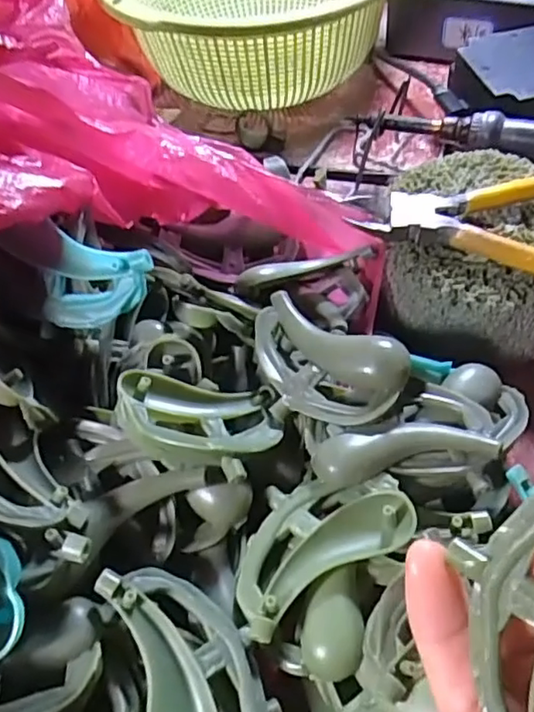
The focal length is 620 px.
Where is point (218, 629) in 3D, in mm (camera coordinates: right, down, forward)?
(-15, 85, 193)

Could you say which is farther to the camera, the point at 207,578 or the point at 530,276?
the point at 530,276

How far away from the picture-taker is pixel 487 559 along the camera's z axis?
0.451ft

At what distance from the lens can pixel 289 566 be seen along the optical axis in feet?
0.673

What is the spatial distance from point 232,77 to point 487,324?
236 mm

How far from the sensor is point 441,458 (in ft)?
0.734

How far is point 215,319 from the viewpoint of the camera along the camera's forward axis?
0.250 metres

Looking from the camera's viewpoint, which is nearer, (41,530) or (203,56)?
(41,530)

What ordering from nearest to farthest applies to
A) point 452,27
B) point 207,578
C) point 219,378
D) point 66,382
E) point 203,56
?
point 207,578 → point 66,382 → point 219,378 → point 203,56 → point 452,27

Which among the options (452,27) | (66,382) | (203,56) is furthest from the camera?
(452,27)

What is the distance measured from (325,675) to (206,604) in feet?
0.143

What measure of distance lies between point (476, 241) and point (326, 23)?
0.598ft

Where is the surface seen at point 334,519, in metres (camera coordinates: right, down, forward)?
(0.024, 0.057, 0.213)

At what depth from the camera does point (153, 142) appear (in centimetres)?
25.8

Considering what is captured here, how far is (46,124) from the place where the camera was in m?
0.239

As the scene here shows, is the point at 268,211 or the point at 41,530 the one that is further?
the point at 268,211

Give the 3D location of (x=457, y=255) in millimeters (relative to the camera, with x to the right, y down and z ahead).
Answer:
(84, -45, 270)

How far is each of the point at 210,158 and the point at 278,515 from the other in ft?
0.514

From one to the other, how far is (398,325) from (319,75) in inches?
8.22

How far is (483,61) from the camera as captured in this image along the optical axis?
356mm

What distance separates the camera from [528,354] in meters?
0.279

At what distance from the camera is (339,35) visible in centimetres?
37.7

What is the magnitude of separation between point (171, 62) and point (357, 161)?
0.136 meters
